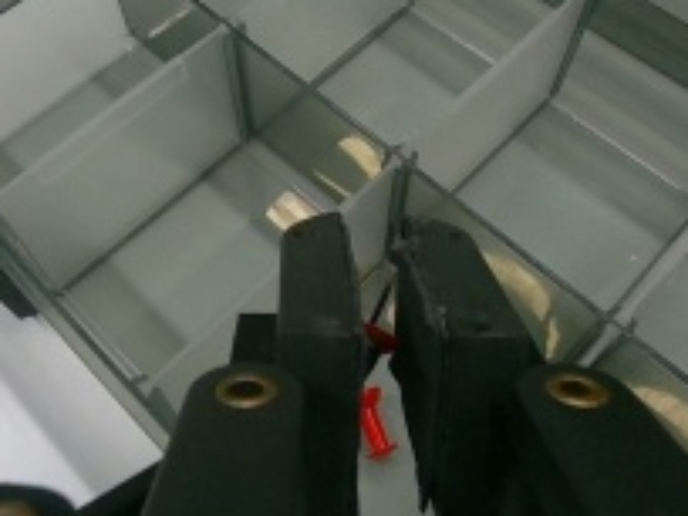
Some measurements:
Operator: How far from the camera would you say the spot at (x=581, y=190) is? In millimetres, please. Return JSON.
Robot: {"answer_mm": 180}
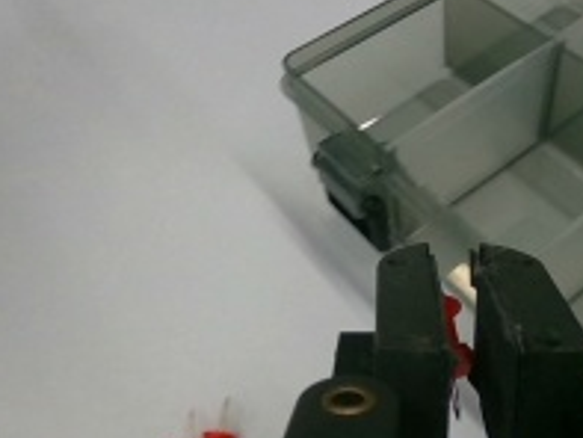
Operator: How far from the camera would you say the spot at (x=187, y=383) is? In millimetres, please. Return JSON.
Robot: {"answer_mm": 181}
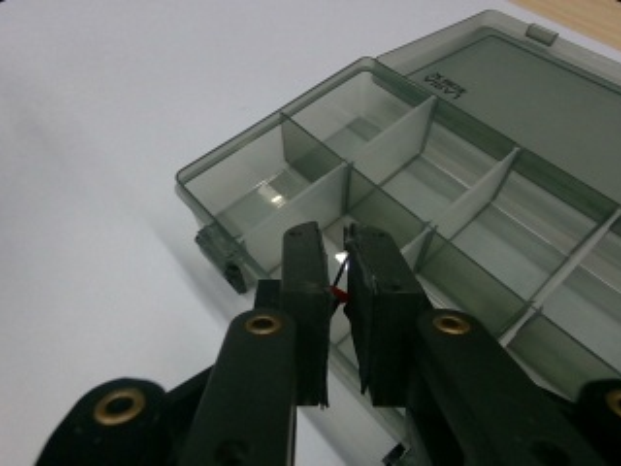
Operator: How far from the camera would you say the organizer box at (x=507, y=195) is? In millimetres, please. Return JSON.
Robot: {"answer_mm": 228}
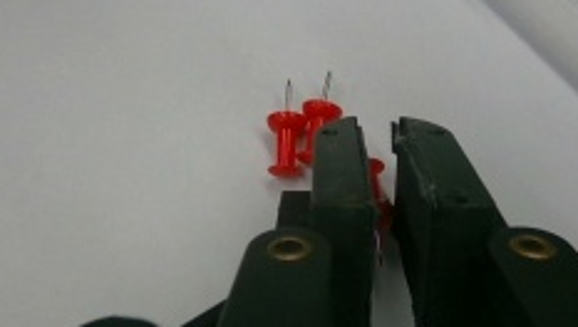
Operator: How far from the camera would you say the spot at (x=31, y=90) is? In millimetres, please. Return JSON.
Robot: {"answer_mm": 136}
